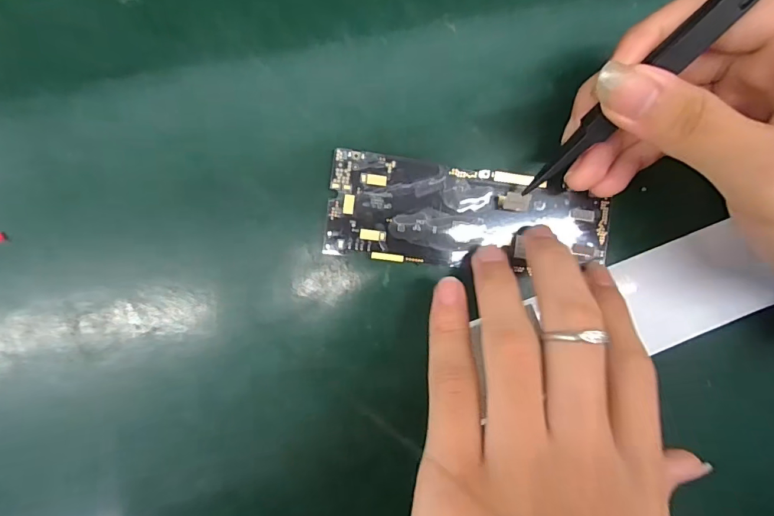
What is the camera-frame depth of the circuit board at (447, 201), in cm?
19.1
